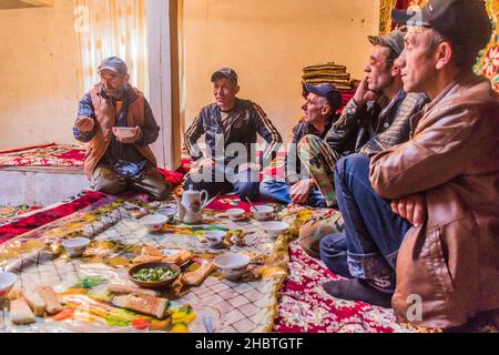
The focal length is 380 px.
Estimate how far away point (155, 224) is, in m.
2.351
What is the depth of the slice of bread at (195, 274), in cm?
174.5
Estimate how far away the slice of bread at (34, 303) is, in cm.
145.1
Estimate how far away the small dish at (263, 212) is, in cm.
262.1
